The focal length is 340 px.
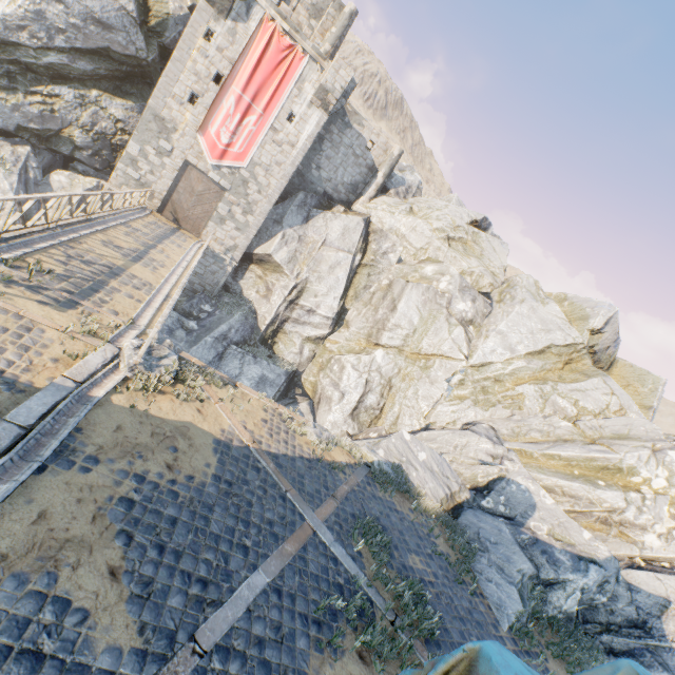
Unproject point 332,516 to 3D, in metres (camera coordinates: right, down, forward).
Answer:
(-0.11, 4.15, 7.83)

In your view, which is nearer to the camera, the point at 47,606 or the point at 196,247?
the point at 47,606

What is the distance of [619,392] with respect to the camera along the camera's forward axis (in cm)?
1916

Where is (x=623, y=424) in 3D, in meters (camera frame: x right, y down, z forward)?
(13.84, 4.21, 16.31)

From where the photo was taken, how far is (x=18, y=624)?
344 centimetres

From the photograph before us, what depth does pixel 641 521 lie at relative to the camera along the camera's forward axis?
41.2 ft

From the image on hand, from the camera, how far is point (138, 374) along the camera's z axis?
753 cm

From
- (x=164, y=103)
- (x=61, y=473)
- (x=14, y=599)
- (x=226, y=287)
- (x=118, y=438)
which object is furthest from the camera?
(x=226, y=287)

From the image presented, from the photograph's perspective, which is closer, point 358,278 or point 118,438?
point 118,438

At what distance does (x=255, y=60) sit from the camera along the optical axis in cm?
2036

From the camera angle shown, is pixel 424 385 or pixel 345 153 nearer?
pixel 424 385

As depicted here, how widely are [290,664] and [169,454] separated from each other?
3873 mm

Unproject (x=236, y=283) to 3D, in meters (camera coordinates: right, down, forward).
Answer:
(-7.68, -4.14, 25.75)

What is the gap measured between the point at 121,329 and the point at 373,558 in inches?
321

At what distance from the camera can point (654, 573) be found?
11438 mm

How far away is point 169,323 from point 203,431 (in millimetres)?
17532

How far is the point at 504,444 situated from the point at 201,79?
86.9ft

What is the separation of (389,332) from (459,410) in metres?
6.64

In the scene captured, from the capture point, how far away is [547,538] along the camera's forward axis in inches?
454

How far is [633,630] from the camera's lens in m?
10.6

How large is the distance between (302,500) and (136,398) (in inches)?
165

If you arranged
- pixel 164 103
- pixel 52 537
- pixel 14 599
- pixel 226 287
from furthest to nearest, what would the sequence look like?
pixel 226 287, pixel 164 103, pixel 52 537, pixel 14 599

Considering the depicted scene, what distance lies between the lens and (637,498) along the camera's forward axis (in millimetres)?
12984
